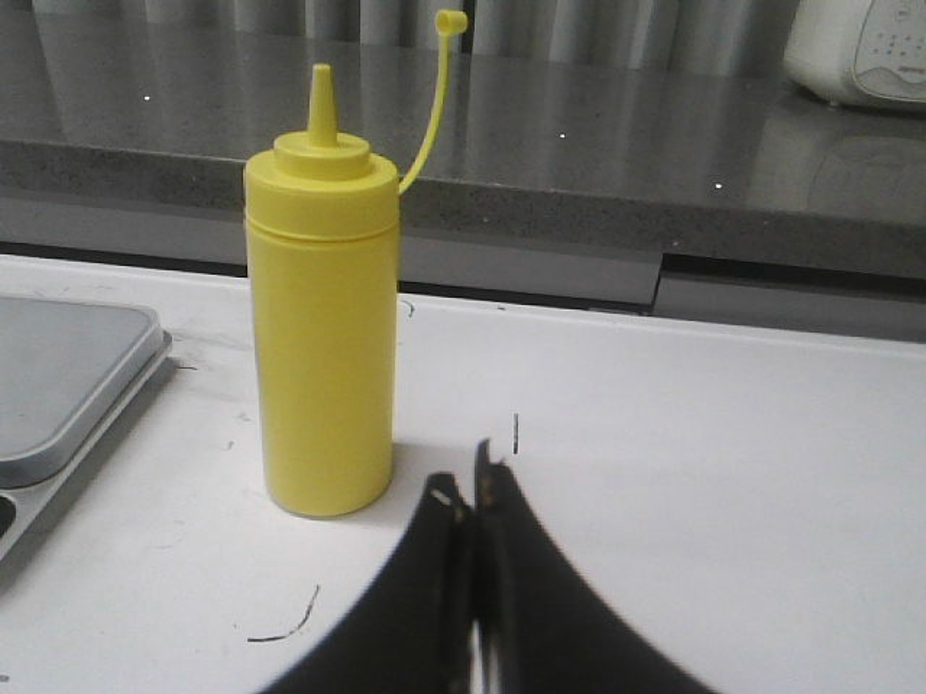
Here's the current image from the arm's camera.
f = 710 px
do i go right to grab the bottle? True or false?
false
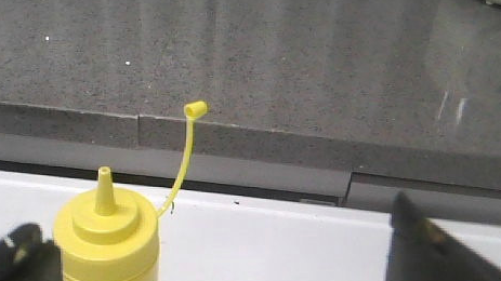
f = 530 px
do i go right to grab the bottle at 106,227? True or false?
false
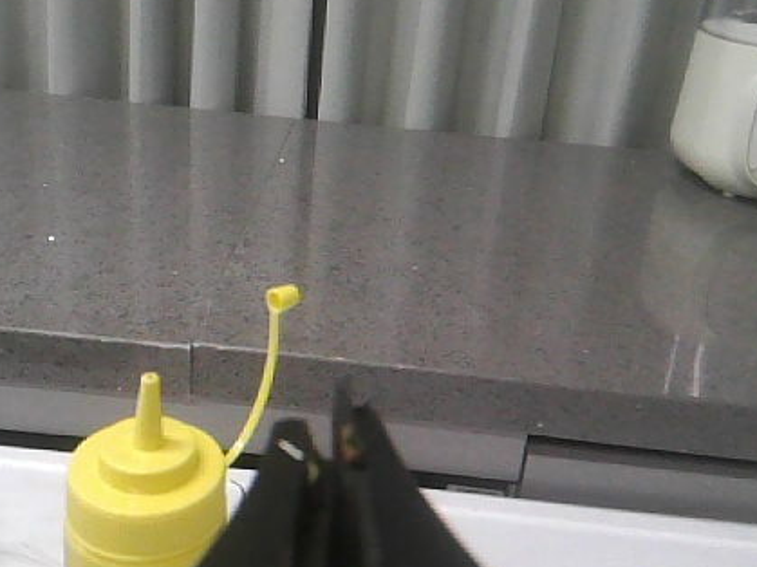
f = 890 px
do i go right to grab the bottle? True or false?
false
